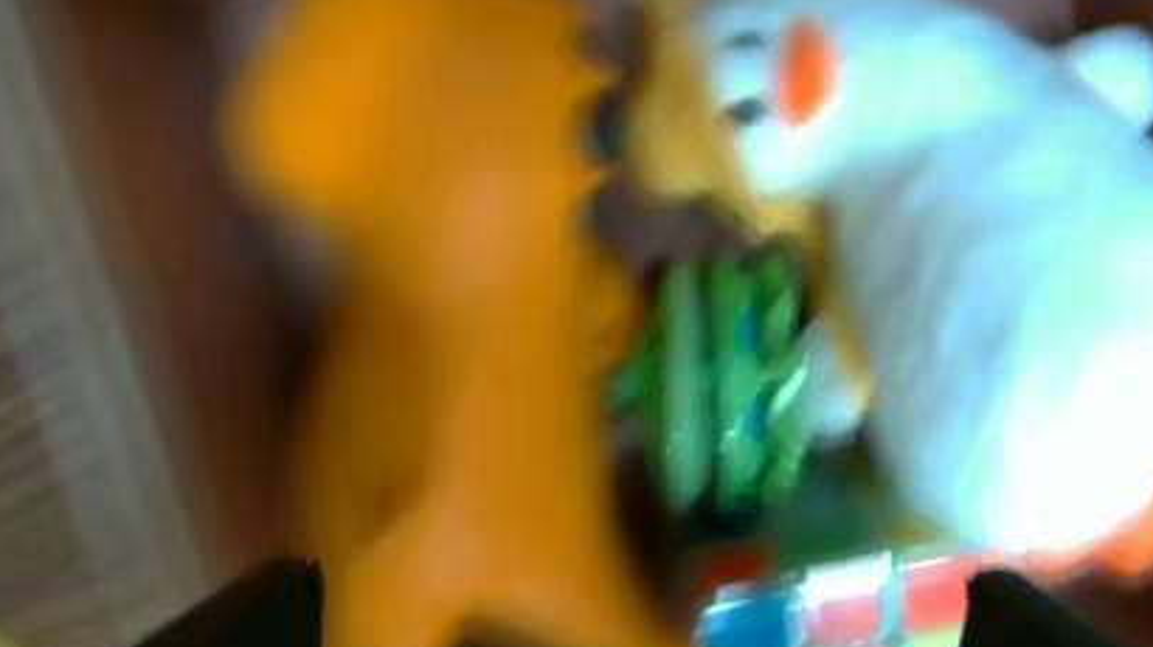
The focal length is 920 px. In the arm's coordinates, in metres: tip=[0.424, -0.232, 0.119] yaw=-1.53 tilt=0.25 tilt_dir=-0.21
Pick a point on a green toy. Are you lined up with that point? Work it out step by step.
Green toy: pixel (710, 375)
Going straight down, the gripper lands at: (614, 349)
Gap right in the picture ≈ 0.017 m
Gap up in the picture ≈ -0.002 m
Picture right, in the arm's axes = (cos(yaw), sin(yaw)) = (cos(-1.53), sin(-1.53)) = (0.041, -0.999)
Picture up, in the arm's axes = (-sin(yaw), cos(yaw)) = (0.999, 0.041)
Move = gap right × picture right + gap up × picture up = 0.017 × (0.041, -0.999) + (-0.002) × (0.999, 0.041) = (-0.001, -0.017) m
Goal = tip + move = (0.424, -0.232) + (-0.001, -0.017) = (0.423, -0.249) m
Distance to move = √((-0.001)² + (-0.017)²) = 0.017 m
Lined up (within 0.02 m)? 0.017 < 0.02, so yes
